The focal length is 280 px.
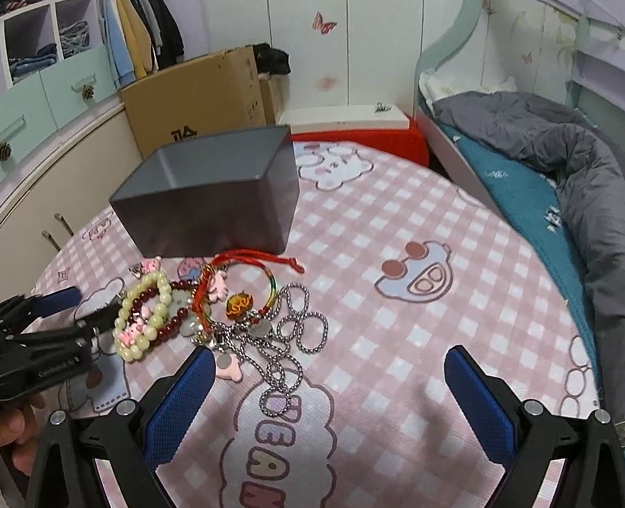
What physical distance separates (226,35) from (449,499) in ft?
5.623

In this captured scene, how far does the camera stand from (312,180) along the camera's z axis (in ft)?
0.918

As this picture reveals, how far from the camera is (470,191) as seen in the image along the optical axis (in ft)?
2.855

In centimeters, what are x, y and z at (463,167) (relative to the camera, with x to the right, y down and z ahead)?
(54.7, -32.6, 90.6)

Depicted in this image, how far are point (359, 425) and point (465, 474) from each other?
2.52 inches

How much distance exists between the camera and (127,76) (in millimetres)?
775

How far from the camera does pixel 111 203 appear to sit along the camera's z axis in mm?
187

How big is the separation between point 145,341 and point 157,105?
0.924 metres

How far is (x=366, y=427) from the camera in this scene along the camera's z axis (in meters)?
0.122

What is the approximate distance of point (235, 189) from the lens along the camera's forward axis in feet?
0.565

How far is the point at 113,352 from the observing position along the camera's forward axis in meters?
0.166

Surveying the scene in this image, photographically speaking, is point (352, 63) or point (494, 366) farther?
point (352, 63)

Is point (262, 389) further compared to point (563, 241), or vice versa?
point (563, 241)

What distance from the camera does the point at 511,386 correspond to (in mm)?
120

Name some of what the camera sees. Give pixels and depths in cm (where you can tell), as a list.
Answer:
- grey rectangular metal box (210, 198): 17.9 cm
- silver ball chain (283, 337)

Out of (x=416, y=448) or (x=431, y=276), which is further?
(x=431, y=276)

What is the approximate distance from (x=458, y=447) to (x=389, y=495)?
4.3 centimetres

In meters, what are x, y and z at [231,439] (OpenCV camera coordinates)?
(-0.045, 0.097, 0.123)
